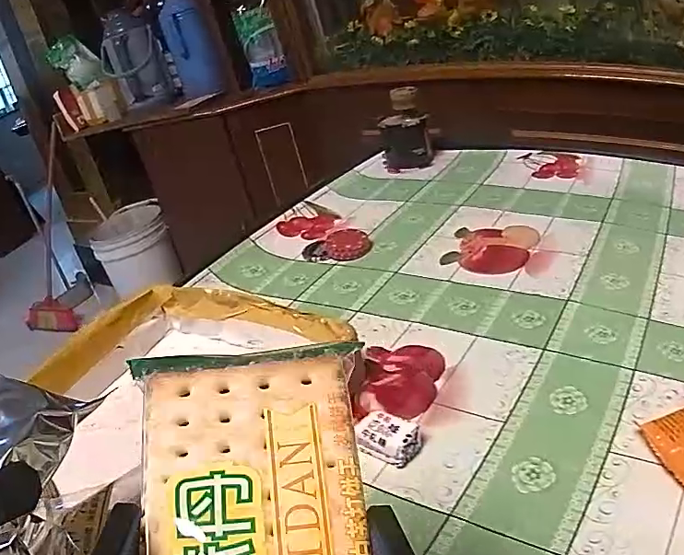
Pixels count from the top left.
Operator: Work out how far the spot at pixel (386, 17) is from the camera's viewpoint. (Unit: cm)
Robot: Its depth is about 133.3 cm.
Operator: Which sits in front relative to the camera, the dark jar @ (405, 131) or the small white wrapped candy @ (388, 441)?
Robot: It looks like the small white wrapped candy is nearer.
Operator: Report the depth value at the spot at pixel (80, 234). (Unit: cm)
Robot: Close to 230.8 cm.
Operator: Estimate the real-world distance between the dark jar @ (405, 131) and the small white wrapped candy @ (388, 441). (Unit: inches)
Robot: That's roughly 17.6 in.
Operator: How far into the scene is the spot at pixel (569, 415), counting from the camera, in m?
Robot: Close to 0.285 m.
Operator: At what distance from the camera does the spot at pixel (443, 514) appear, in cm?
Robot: The spot at pixel (443, 514) sits about 24.7 cm away.
